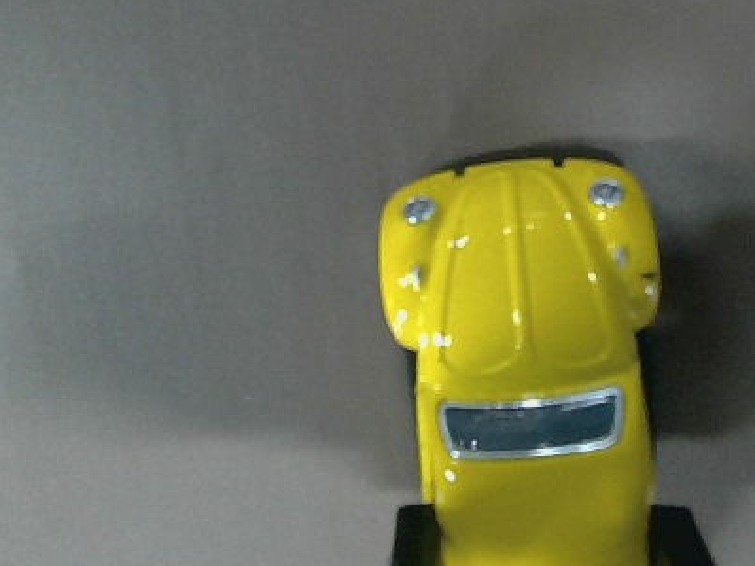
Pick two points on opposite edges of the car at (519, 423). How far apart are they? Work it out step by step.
Physical size ≈ 4.0 cm
Opposite edges: (416, 433), (648, 412)
Apparent size = √((648 − 416)² + (433 − 412)²) = 233 px
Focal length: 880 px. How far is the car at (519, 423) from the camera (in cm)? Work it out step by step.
Distance from the camera = focal length × physical size ÷ apparent size = 880 × 4.0 ÷ 233 = 15.1 cm
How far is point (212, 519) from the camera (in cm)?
18.3
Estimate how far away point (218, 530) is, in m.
0.184
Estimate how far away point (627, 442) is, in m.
0.146
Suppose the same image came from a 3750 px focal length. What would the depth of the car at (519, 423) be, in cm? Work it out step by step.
Distance from the camera = focal length × physical size ÷ apparent size = 3750 × 4.0 ÷ 233 = 64.4 cm
